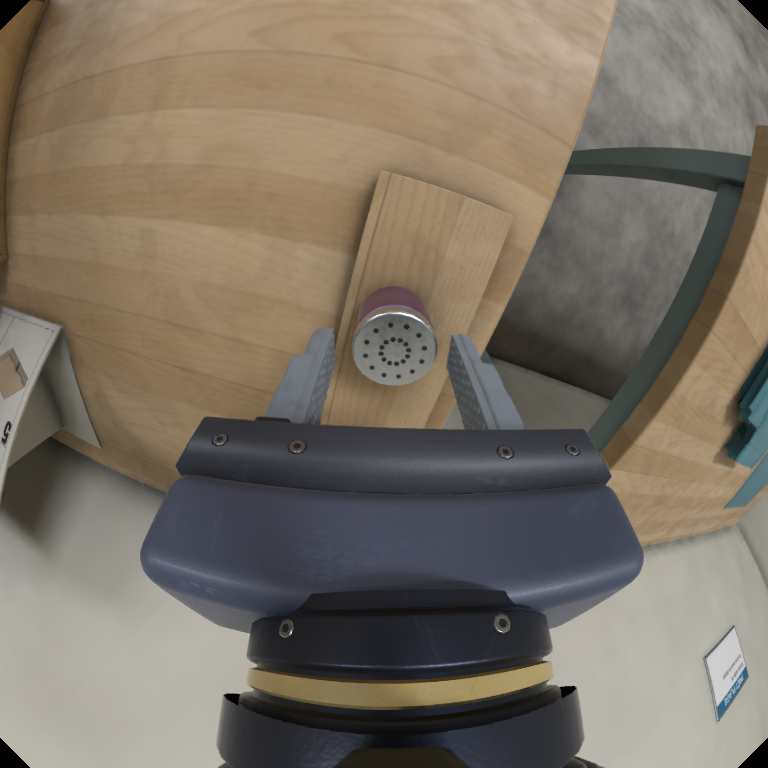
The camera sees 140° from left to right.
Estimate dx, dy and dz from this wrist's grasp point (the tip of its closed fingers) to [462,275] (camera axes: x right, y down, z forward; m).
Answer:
(0.043, -0.046, 0.014)

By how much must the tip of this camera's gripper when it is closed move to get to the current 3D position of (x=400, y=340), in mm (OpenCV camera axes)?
(4, -2, -9)

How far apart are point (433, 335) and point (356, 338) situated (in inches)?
1.50

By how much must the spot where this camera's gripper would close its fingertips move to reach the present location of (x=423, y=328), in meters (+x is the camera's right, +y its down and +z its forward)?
(0.015, -0.008, -0.012)

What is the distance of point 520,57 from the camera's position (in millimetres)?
104

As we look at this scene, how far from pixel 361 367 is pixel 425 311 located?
4.6 cm

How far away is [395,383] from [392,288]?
55 millimetres

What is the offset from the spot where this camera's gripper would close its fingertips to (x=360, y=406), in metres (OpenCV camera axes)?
(-0.022, 0.036, 0.071)

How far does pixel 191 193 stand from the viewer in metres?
0.16

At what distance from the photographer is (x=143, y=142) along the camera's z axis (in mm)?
127

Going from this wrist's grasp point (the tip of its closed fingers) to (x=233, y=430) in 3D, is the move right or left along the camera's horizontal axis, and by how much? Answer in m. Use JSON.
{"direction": "left", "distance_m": 0.043}

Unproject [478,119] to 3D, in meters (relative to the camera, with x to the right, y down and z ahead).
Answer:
(0.056, -0.157, 0.134)

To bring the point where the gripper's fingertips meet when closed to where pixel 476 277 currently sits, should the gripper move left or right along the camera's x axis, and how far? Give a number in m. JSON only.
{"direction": "right", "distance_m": 0.051}

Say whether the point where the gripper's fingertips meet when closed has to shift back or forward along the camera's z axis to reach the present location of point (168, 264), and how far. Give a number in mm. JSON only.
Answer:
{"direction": "forward", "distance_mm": 21}

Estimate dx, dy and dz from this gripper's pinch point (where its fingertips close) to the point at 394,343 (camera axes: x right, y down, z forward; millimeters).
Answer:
(1, -1, -7)

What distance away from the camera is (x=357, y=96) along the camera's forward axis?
0.421 ft

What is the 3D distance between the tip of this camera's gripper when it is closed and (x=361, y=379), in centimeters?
6.2

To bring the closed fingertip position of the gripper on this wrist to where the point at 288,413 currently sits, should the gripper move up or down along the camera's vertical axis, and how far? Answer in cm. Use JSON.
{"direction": "down", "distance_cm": 2.9}

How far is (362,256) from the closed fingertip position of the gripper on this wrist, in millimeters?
57

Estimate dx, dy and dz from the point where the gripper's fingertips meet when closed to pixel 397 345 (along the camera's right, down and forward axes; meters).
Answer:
(0.002, 0.000, -0.007)
